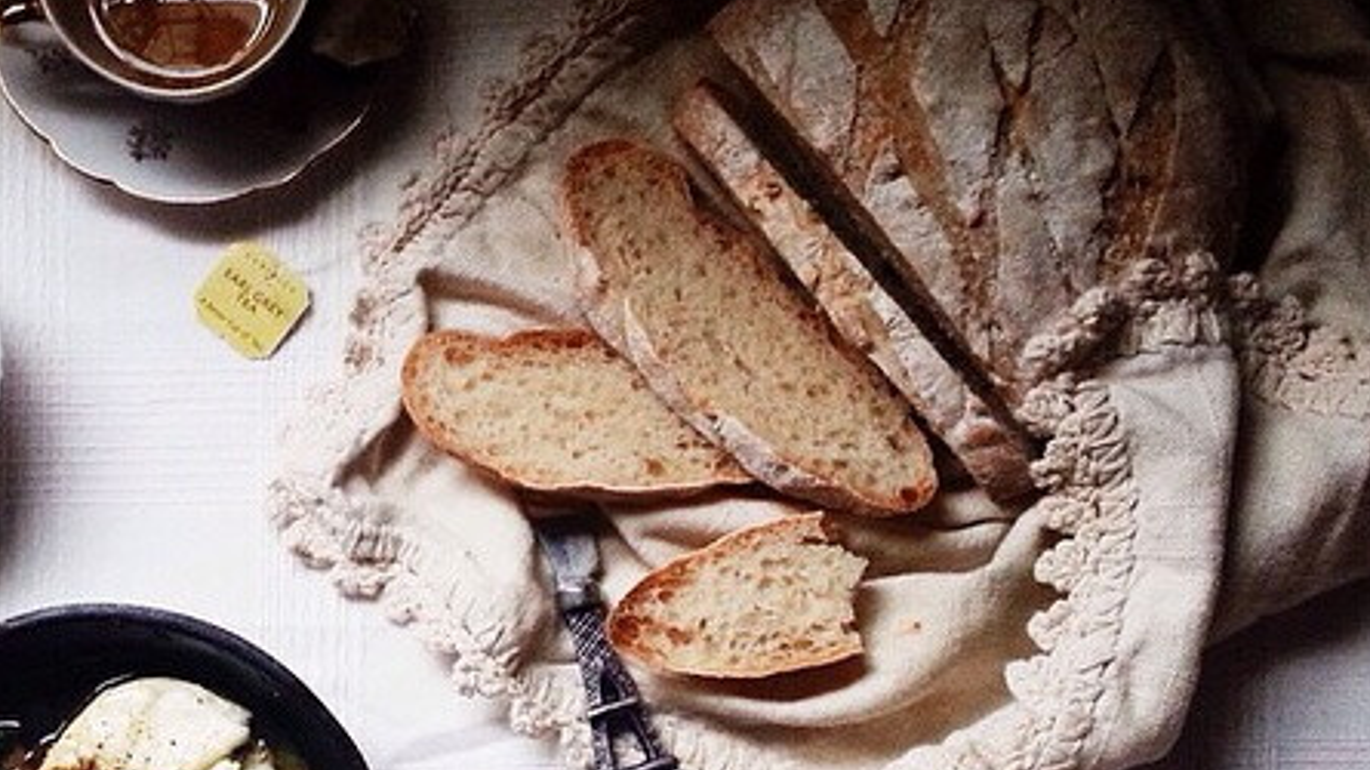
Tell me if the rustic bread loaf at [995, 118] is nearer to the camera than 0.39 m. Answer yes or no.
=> no
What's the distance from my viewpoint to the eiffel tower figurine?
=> 0.987 m
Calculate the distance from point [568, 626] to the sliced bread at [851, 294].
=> 0.138 m
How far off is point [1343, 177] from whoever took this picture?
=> 0.963 m
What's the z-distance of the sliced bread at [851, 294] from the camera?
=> 0.956 m
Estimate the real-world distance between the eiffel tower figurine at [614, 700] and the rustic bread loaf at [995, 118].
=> 0.213 m
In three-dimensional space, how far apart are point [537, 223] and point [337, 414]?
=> 0.087 m
